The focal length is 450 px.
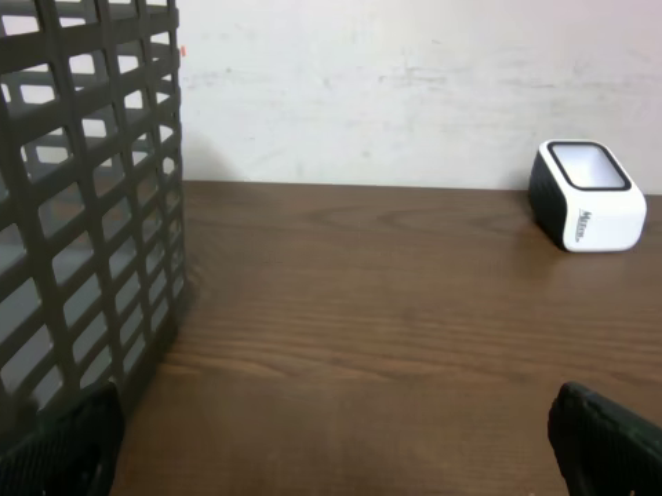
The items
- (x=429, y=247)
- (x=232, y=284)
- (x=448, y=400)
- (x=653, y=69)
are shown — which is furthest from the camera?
(x=653, y=69)

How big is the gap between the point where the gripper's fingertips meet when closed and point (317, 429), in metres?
0.203

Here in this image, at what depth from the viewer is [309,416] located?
0.951 ft

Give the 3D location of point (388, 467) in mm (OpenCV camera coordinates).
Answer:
(33, 129, 260)

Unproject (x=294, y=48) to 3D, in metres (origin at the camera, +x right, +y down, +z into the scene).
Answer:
(-0.044, -0.240, 0.539)

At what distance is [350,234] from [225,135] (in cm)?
23.3

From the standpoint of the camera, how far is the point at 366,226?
514 mm

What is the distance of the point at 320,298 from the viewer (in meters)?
0.399

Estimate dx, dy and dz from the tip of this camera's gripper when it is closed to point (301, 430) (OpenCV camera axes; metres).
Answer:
(-0.019, 0.081, 0.186)

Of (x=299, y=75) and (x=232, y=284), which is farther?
(x=299, y=75)

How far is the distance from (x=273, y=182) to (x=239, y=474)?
428 mm

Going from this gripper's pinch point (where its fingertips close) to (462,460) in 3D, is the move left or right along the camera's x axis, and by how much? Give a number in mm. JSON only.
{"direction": "right", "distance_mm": 78}

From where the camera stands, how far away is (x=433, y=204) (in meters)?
0.569

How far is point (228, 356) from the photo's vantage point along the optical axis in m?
0.335

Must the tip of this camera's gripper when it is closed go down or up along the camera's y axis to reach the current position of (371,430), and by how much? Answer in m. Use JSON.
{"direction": "down", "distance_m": 0.082}

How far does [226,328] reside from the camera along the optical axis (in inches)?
14.27

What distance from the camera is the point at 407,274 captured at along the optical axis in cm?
43.2

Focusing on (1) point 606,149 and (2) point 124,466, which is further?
(1) point 606,149

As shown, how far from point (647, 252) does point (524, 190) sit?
17.9 centimetres

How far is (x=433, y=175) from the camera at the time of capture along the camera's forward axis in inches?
24.20

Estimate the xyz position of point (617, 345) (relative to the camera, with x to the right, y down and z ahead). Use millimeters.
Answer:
(229, 78, 352)

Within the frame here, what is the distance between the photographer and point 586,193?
45.4cm

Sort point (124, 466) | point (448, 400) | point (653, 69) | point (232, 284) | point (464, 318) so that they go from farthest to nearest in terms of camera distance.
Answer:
point (653, 69) > point (232, 284) > point (464, 318) > point (448, 400) > point (124, 466)

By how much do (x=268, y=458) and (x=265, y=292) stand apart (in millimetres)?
164

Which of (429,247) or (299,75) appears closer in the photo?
(429,247)

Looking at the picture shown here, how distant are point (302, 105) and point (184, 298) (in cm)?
30.3

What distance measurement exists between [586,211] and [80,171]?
451 mm
